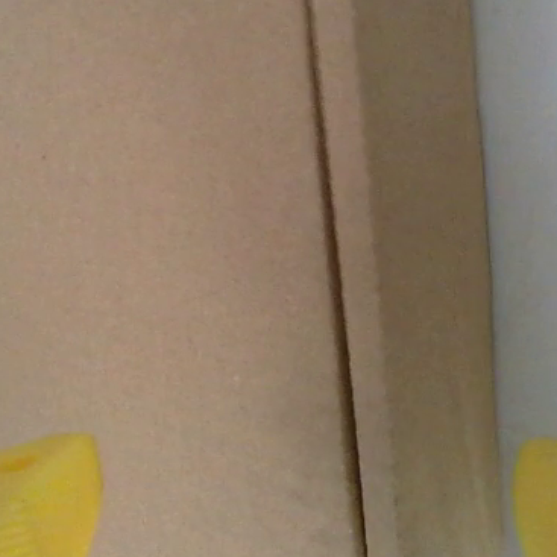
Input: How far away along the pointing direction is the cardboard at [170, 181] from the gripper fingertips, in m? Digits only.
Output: 0.057
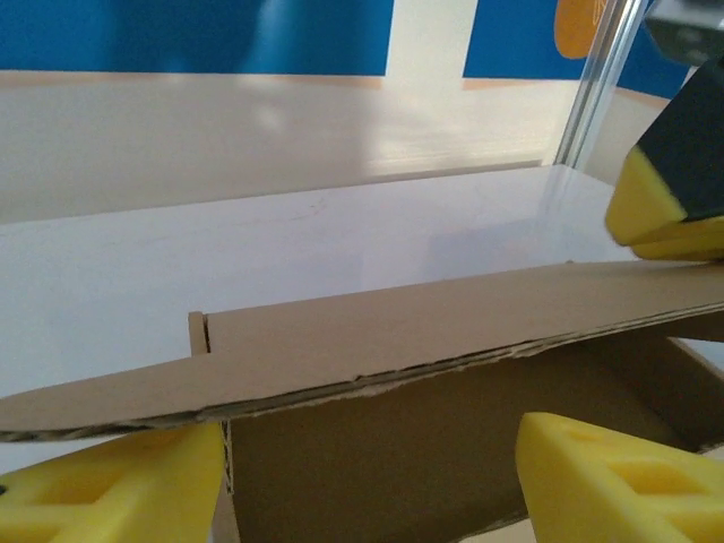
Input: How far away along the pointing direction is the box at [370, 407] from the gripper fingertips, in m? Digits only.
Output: 0.140
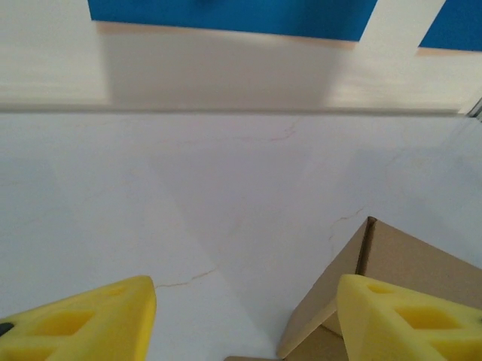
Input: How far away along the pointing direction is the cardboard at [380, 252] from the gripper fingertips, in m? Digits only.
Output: 0.068
